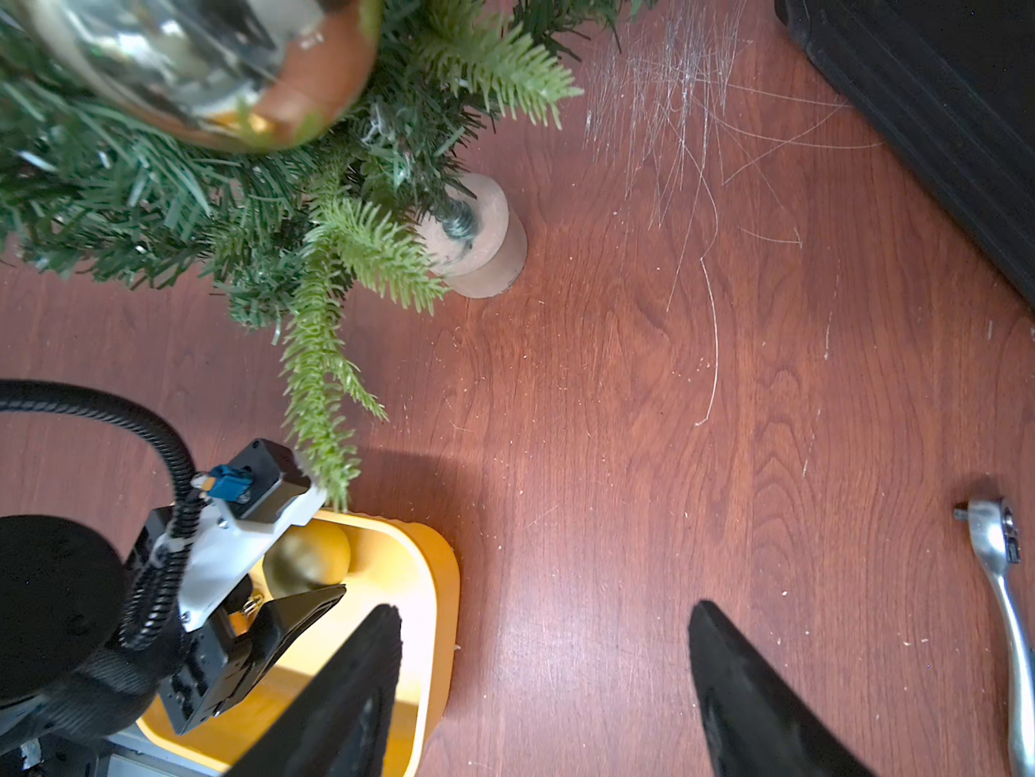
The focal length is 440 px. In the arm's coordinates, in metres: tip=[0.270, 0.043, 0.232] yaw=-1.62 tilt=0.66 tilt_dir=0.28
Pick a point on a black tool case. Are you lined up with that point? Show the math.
Black tool case: pixel (1022, 169)
Going straight down, the gripper lands at: (624, 509)
Offset right in the image ≈ 0.203 m
Offset up in the image ≈ 0.167 m
Image right, in the arm's axes = (cos(yaw), sin(yaw)) = (cos(-1.62), sin(-1.62)) = (-0.049, -0.999)
Image up, in the arm's axes = (-sin(yaw), cos(yaw)) = (0.999, -0.049)
Move = offset right × image right + offset up × image up = 0.203 × (-0.049, -0.999) + 0.167 × (0.999, -0.049) = (0.157, -0.211) m
Target = tip + move = (0.270, 0.043) + (0.157, -0.211) = (0.427, -0.168) m
Distance to move = √(0.157² + (-0.211)²) = 0.263 m
Lined up (within 0.02 m)? 0.263 ≥ 0.02, so no
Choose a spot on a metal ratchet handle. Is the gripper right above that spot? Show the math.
Metal ratchet handle: pixel (1008, 605)
Going straight down, the gripper lands at: (624, 509)
Offset right in the image ≈ 0.208 m
Offset up in the image ≈ -0.038 m
Image right, in the arm's axes = (cos(yaw), sin(yaw)) = (cos(-1.62), sin(-1.62)) = (-0.049, -0.999)
Image up, in the arm's axes = (-sin(yaw), cos(yaw)) = (0.999, -0.049)
Move = offset right × image right + offset up × image up = 0.208 × (-0.049, -0.999) + (-0.038) × (0.999, -0.049) = (-0.048, -0.206) m
Target = tip + move = (0.270, 0.043) + (-0.048, -0.206) = (0.222, -0.163) m
Distance to move = √((-0.048)² + (-0.206)²) = 0.212 m
Lined up (within 0.02 m)? 0.212 ≥ 0.02, so no
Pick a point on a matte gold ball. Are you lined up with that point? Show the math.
Matte gold ball: pixel (308, 555)
Going straight down, the gripper lands at: (624, 509)
Offset right in the image ≈ -0.231 m
Offset up in the image ≈ -0.036 m
Image right, in the arm's axes = (cos(yaw), sin(yaw)) = (cos(-1.62), sin(-1.62)) = (-0.049, -0.999)
Image up, in the arm's axes = (-sin(yaw), cos(yaw)) = (0.999, -0.049)
Move = offset right × image right + offset up × image up = -0.231 × (-0.049, -0.999) + (-0.036) × (0.999, -0.049) = (-0.025, 0.233) m
Target = tip + move = (0.270, 0.043) + (-0.025, 0.233) = (0.245, 0.276) m
Distance to move = √((-0.025)² + 0.233²) = 0.234 m
Lined up (within 0.02 m)? 0.234 ≥ 0.02, so no
